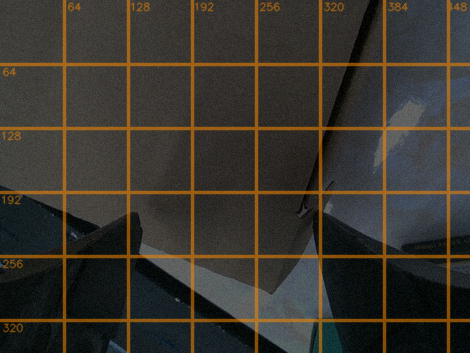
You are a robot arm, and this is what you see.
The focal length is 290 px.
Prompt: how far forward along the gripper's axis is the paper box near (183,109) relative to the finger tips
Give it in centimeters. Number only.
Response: 1.3

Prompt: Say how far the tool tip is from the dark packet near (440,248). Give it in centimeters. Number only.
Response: 13.1

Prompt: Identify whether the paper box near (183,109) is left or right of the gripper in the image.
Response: left

